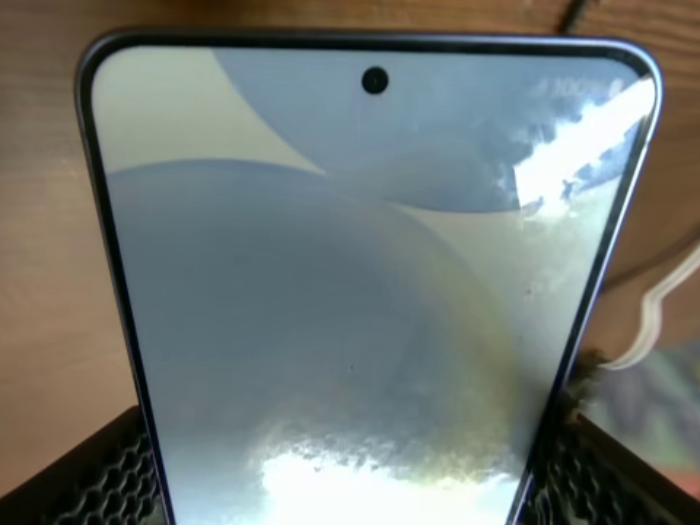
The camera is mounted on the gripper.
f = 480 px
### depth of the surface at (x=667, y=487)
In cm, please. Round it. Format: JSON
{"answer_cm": 7}

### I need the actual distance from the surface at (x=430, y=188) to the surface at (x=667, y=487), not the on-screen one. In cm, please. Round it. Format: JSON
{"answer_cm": 5}

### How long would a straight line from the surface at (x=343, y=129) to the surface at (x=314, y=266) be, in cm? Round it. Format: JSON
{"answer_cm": 2}

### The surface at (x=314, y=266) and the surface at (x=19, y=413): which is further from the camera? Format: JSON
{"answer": "surface at (x=19, y=413)"}

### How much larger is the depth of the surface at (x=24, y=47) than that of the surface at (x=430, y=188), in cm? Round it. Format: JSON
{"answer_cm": 6}

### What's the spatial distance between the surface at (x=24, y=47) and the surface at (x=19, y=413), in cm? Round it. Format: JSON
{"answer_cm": 20}

